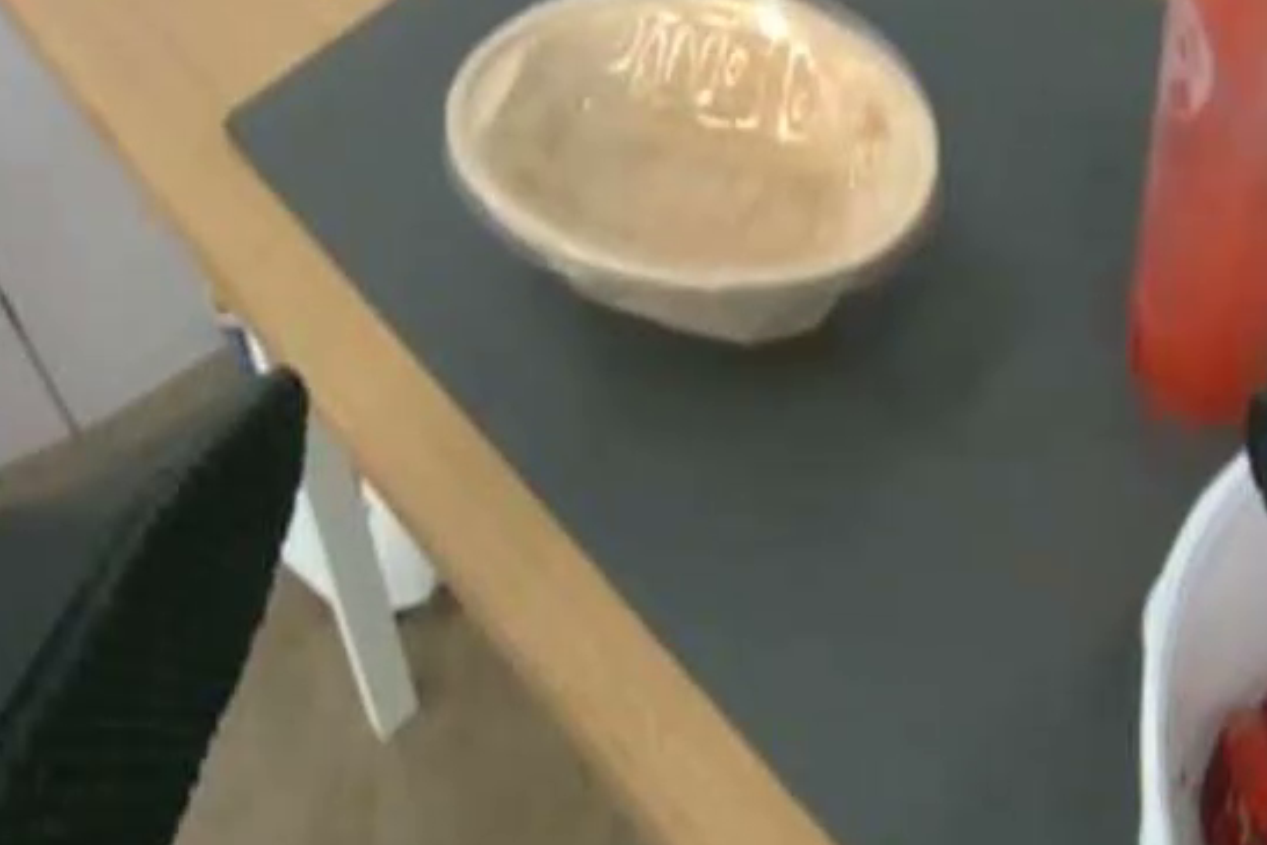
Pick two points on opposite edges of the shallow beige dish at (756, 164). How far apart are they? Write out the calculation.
True span: about 21.5 cm
Edges: (450, 88), (929, 208)
Apparent span = sqrt((929 - 450)^2 + (208 - 88)^2) = 494 px
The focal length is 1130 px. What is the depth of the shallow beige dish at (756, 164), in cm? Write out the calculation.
Depth = focal length * true span / apparent span = 1130 * 21.5 / 494 = 49.2 cm
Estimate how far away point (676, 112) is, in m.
0.531
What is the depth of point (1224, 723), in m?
0.369
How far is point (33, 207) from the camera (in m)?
1.394
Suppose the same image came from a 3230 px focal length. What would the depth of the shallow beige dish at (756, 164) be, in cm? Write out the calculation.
Depth = focal length * true span / apparent span = 3230 * 21.5 / 494 = 140.6 cm
